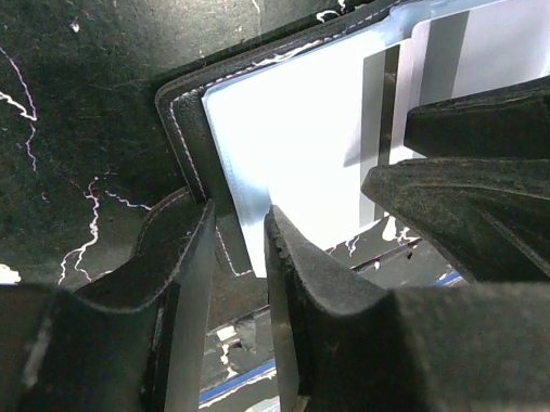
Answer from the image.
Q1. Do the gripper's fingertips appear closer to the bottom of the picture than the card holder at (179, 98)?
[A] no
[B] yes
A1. B

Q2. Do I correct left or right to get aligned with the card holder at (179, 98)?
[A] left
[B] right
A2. A

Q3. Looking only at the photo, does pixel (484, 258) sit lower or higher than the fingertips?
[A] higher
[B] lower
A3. B

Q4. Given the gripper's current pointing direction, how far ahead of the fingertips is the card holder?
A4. 5 millimetres

